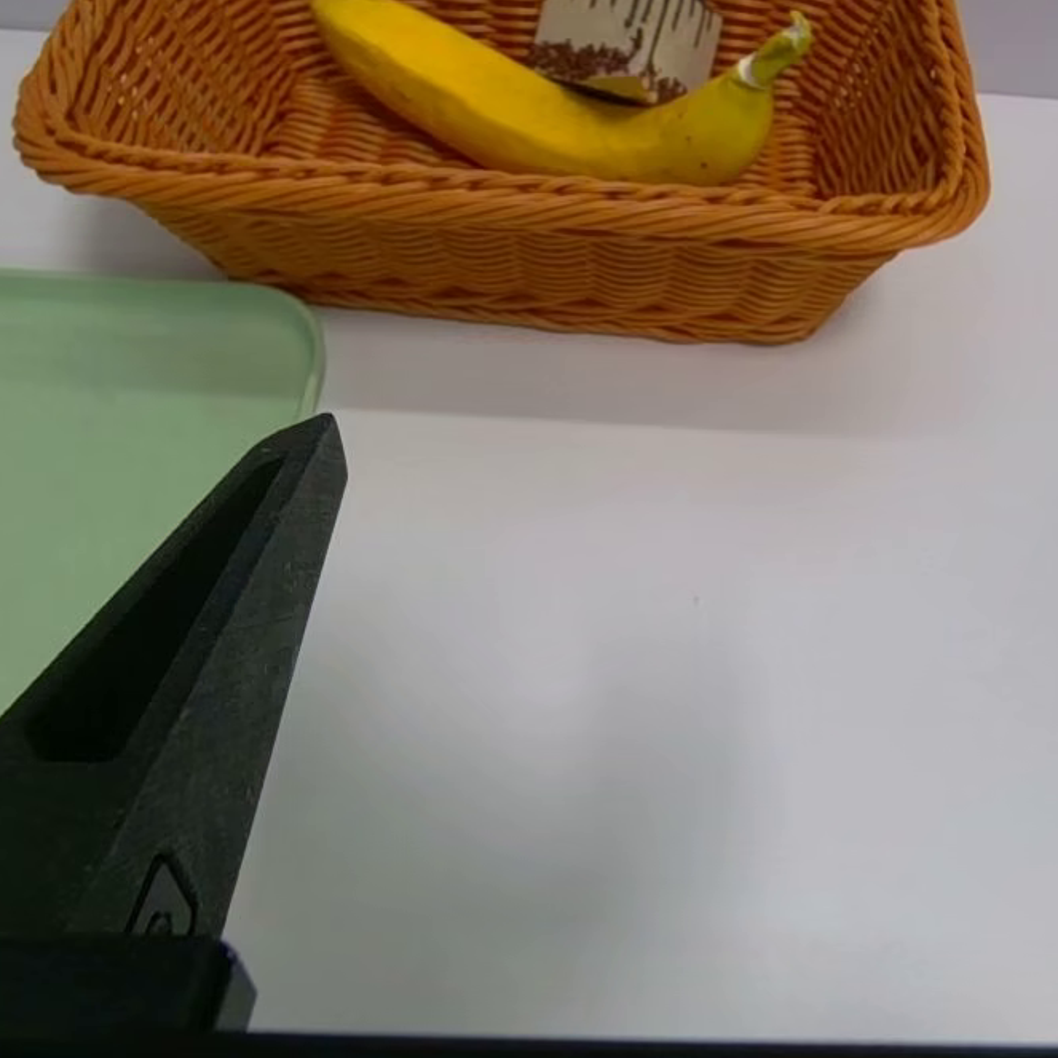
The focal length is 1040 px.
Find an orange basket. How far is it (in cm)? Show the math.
Position in the image: (509, 232)
Edge pixels: (13, 127), (982, 127)
Size in the image = 982 − 13 = 969 px
Actual size ≈ 29.0 cm
Depth = focal length × actual size / size in the image = 1040 × 29.0 / 969 = 31.1 cm
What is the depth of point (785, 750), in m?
0.297
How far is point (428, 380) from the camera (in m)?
0.368
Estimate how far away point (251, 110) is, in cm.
41.4
